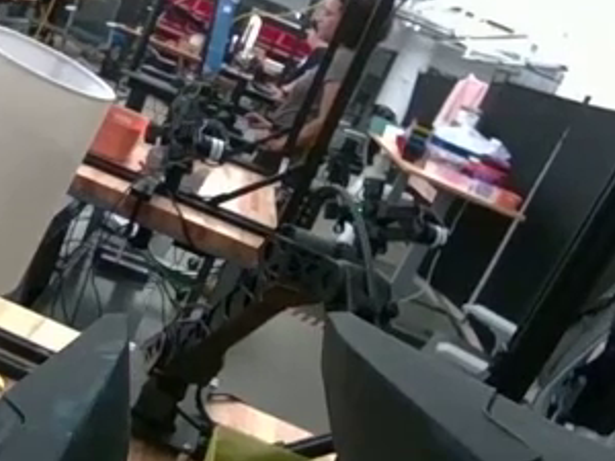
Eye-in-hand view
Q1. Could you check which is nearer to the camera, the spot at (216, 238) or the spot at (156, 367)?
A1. spot at (156, 367)

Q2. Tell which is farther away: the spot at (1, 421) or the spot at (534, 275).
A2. spot at (534, 275)

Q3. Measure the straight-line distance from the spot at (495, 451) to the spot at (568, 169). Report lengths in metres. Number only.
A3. 4.16

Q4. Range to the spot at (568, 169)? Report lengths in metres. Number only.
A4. 3.97

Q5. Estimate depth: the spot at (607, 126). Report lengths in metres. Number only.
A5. 3.88

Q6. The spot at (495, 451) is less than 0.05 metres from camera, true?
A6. No

